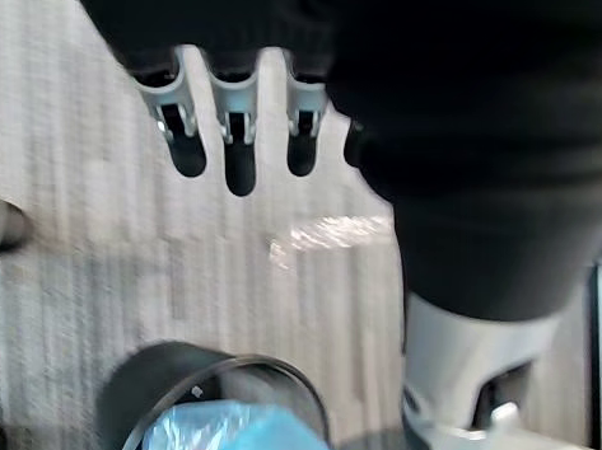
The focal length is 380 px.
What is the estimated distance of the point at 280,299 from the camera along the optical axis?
0.689 metres

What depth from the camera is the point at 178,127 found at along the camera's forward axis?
0.545ft

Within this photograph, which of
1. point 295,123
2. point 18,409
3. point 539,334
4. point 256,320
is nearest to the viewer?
point 539,334

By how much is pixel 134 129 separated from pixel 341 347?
0.553m

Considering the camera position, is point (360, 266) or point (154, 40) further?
point (360, 266)

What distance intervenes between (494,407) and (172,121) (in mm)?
148

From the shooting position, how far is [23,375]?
45.3cm

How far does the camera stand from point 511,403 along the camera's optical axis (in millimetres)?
70

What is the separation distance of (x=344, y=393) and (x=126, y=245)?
52.2cm

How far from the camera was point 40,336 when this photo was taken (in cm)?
46.6

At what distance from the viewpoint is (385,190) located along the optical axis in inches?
2.53

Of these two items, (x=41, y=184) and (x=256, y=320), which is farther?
(x=256, y=320)

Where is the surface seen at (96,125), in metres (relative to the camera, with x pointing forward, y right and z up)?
(0.523, -0.279, 0.135)

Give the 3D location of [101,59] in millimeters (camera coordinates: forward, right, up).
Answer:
(534, -274, 226)

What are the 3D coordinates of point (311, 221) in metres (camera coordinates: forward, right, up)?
(0.749, 0.019, 0.005)

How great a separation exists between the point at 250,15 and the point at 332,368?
767 millimetres

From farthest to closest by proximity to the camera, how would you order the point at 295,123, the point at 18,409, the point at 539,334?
1. the point at 18,409
2. the point at 295,123
3. the point at 539,334

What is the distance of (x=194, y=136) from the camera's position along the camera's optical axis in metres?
0.176

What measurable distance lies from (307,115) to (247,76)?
1.10 inches

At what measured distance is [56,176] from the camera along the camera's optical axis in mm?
490

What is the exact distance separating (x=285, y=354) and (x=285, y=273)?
0.481ft

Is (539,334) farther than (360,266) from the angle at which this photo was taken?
No

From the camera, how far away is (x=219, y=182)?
24.83 inches
